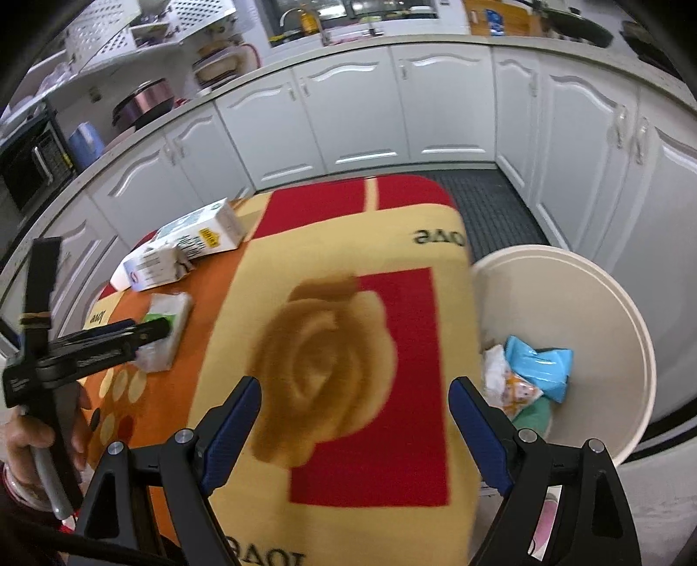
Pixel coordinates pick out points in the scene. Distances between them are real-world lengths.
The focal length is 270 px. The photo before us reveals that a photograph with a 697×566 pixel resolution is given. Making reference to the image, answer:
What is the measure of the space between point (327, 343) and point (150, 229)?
96.7cm

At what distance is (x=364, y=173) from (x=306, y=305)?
53.03 inches

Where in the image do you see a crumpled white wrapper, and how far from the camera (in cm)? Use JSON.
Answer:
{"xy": [510, 383], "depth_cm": 33.5}

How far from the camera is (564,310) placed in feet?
0.942

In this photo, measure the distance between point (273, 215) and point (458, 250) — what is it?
0.209 meters

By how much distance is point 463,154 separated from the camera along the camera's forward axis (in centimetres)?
114.0

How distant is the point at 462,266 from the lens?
0.193 meters

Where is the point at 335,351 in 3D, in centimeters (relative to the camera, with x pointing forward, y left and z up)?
(17.2, 1.0, -2.7)

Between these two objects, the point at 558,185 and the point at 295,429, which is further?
the point at 558,185

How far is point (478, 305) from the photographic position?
0.998 feet

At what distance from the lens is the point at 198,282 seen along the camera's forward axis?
25.5cm

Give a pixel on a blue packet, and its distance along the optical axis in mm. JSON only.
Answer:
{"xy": [540, 366], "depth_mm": 336}

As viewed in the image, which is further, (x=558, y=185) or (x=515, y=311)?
(x=558, y=185)

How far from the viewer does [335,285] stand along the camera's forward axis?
0.205 m

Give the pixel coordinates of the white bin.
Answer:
(627, 331)

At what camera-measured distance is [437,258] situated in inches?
7.81

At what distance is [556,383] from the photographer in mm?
319

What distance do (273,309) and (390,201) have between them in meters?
0.156

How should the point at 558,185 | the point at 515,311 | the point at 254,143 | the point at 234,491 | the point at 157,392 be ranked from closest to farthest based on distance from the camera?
the point at 234,491, the point at 157,392, the point at 515,311, the point at 558,185, the point at 254,143

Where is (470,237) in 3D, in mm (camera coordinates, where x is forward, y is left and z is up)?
(913, -447, 268)
